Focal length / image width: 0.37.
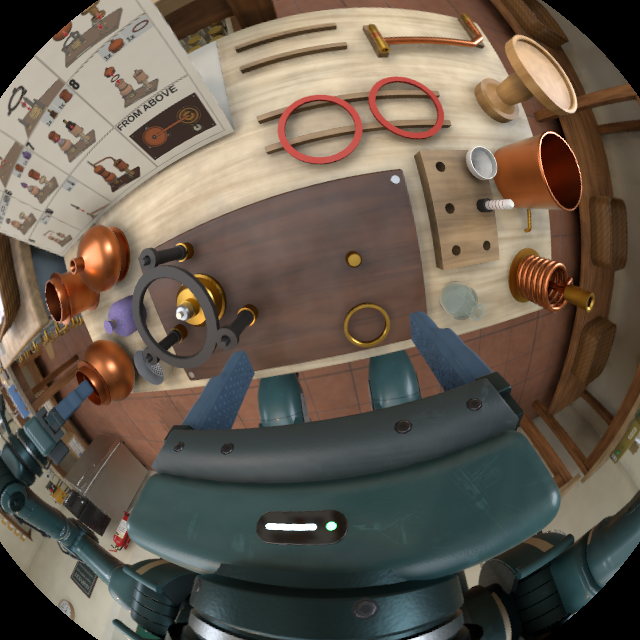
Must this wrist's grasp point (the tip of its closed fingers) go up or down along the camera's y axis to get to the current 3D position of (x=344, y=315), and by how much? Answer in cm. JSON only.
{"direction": "up", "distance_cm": 2.2}

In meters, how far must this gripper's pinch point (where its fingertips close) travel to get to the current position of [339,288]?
0.11

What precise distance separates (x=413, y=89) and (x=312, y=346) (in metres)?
0.35

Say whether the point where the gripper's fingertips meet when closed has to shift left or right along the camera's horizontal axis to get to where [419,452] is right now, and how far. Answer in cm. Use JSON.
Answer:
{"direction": "right", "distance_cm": 1.8}

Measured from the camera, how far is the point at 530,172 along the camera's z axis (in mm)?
138

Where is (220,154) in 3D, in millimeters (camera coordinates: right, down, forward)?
(-117, -194, 210)

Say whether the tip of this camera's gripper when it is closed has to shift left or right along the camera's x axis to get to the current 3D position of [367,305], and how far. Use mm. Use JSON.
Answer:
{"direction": "right", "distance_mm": 46}

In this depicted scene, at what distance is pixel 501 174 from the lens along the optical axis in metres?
0.18

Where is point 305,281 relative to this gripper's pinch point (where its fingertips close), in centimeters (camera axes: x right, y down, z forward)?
(-2.0, -5.8, 9.5)

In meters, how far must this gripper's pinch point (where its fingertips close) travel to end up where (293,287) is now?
0.12

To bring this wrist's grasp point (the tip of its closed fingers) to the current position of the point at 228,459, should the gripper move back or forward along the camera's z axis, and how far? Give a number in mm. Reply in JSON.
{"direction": "back", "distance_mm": 97}

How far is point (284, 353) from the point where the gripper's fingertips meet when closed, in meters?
0.14

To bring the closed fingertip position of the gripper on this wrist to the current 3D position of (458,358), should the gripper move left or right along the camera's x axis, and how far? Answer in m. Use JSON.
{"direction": "right", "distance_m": 0.054}

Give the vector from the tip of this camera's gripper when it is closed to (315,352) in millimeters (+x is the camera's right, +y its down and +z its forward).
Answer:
(-10, 22, 127)

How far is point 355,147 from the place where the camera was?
196 millimetres

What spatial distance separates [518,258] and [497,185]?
10.4 centimetres

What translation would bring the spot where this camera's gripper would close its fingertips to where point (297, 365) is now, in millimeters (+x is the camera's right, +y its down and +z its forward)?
(-35, 44, 158)

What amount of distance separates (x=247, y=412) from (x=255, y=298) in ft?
4.21

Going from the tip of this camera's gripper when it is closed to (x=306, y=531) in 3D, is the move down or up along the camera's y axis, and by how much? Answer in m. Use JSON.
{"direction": "down", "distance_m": 0.024}

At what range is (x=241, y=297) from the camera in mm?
256
